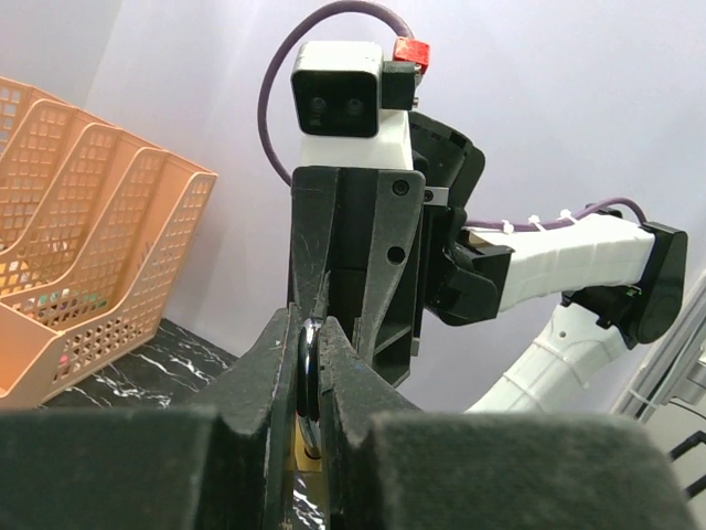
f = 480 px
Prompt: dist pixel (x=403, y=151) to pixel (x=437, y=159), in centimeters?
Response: 7.1 centimeters

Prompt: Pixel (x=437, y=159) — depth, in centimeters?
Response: 30.9 centimeters

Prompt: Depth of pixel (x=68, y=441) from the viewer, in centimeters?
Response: 3.1 centimeters

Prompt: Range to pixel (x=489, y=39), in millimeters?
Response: 723 millimeters

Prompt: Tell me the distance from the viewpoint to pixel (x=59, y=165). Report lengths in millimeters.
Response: 690 millimeters

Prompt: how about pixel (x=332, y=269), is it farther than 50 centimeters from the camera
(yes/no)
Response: no

